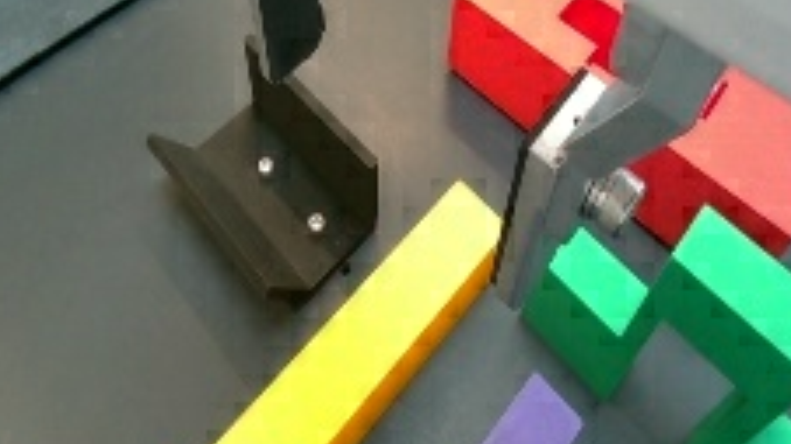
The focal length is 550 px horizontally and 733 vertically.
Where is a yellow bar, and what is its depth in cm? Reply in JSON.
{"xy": [348, 379], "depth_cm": 27.0}
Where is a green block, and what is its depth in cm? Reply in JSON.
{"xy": [715, 344], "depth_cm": 22.9}
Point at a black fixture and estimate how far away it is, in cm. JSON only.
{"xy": [271, 197], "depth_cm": 35.7}
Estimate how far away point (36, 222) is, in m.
0.36
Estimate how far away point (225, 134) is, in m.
0.38
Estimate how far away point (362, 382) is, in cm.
26.9
